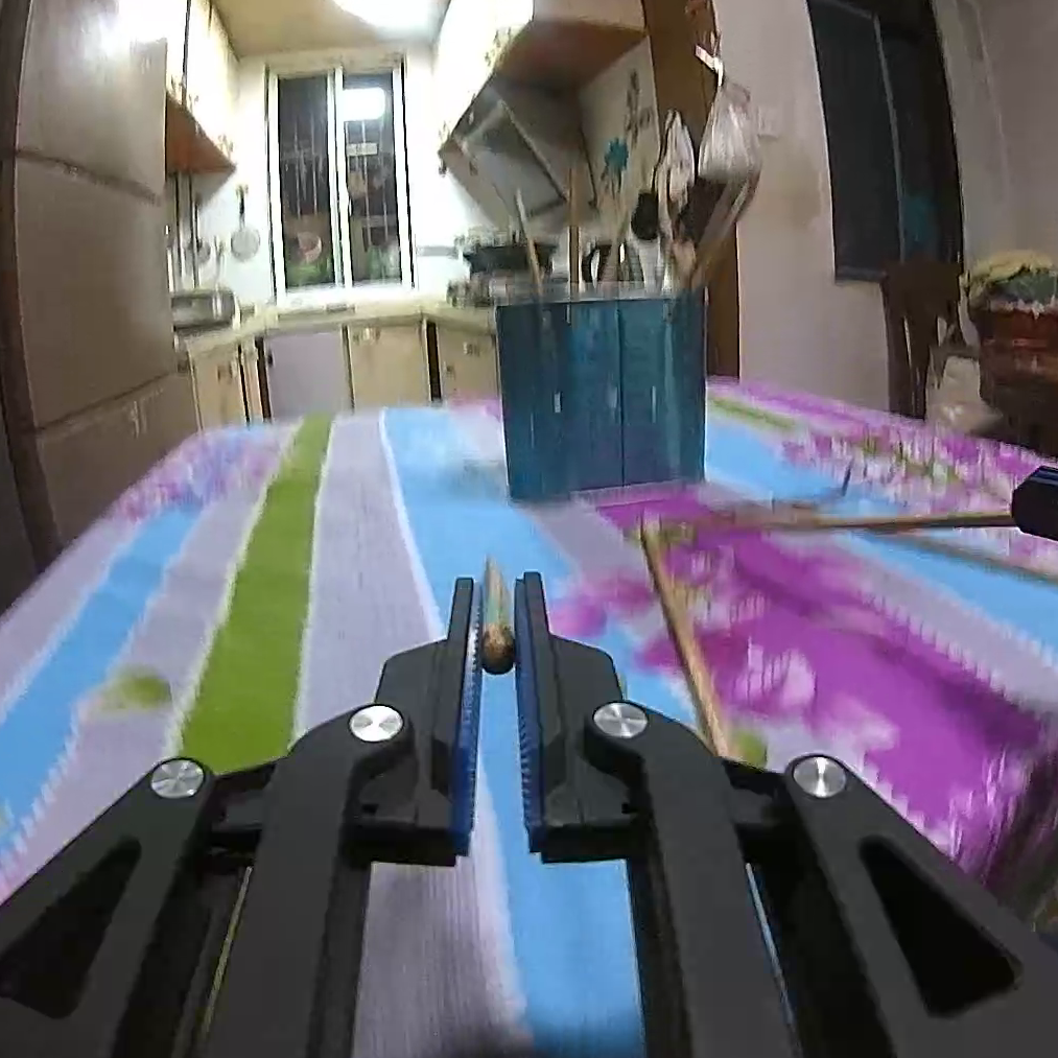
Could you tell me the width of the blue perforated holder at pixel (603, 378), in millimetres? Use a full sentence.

The true width of the blue perforated holder at pixel (603, 378) is 144 millimetres.

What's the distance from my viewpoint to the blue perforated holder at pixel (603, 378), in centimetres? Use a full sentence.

From the viewpoint of this photo, the blue perforated holder at pixel (603, 378) is 41.5 centimetres away.

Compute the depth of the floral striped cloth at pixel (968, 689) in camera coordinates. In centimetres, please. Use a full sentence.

The distance between the lens and the floral striped cloth at pixel (968, 689) is 17.9 centimetres.

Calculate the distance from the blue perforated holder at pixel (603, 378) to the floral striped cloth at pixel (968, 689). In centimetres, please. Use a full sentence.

The real-world distance between the blue perforated holder at pixel (603, 378) and the floral striped cloth at pixel (968, 689) is approximately 29.2 centimetres.

